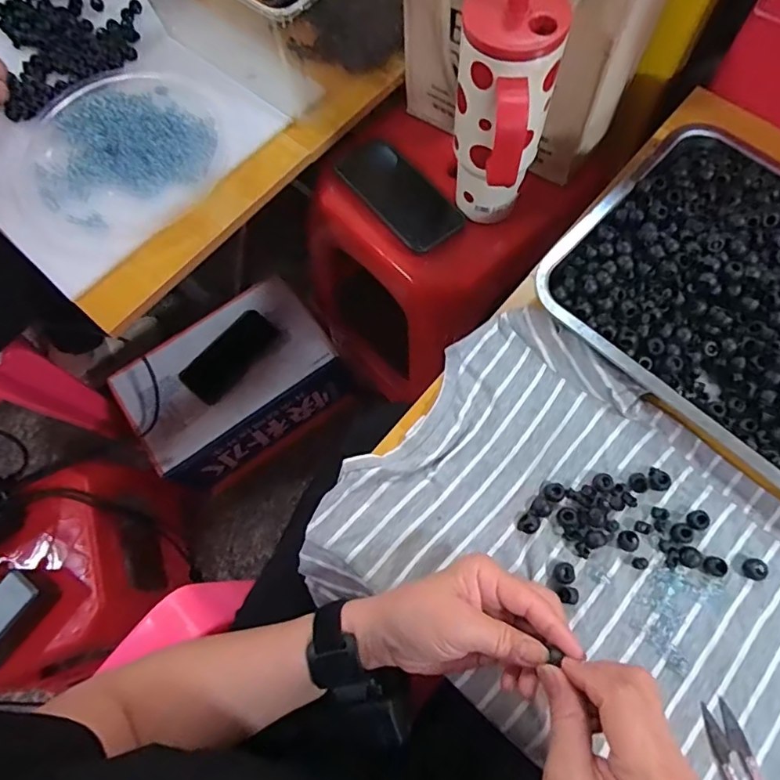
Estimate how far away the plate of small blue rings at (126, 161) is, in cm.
58.5
